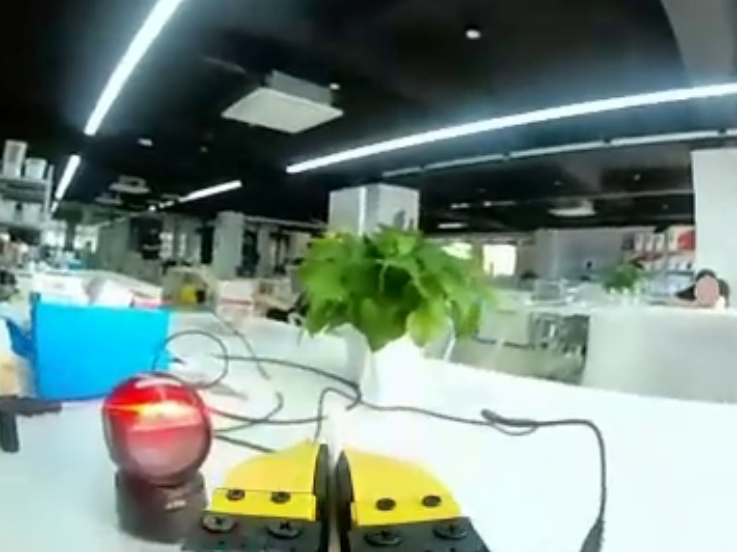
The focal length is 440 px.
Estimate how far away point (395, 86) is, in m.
3.824
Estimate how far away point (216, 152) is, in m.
5.306
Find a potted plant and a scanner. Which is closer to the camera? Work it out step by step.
Potted plant: at (387, 289), depth ≈ 72.8 cm
Scanner: at (158, 449), depth ≈ 28.5 cm
Depths: 28.5 < 72.8
Closer: scanner
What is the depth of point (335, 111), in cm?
412.5
